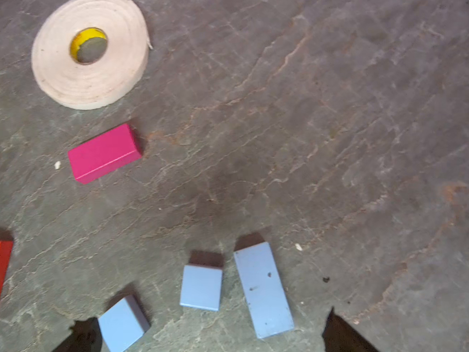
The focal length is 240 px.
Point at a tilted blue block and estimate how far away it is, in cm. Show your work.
Location: (124, 326)
Opposite edges: (109, 308), (135, 341)
Size in pixels = sqrt((135 - 109)^2 + (341 - 308)^2) = 42 px
Real size: about 3.1 cm
Depth = focal length * real size / size in pixels = 240 * 3.1 / 42 = 17.7 cm
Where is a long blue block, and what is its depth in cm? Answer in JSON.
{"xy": [263, 289], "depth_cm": 17.9}
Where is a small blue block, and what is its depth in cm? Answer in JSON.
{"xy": [200, 287], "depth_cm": 18.4}
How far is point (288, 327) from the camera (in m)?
0.173
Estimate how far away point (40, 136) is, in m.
0.240
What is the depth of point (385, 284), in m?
0.184
